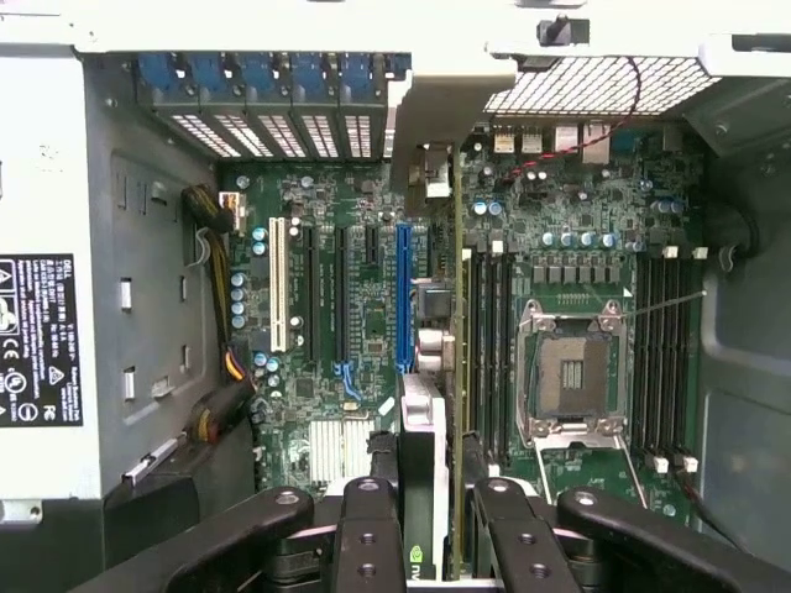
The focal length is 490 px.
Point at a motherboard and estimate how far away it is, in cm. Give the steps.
Position in the image: (575, 241)
Edge pixels: (233, 306), (696, 328)
Span in pixels = sqrt((696 - 233)**2 + (328 - 306)**2) = 464 px
Physical span ~ 31.6 cm
Distance from the camera = focal length * physical span / span in pixels = 490 * 31.6 / 464 = 33.4 cm
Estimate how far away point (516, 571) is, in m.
0.075
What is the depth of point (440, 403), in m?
0.132
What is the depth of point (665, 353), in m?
0.332
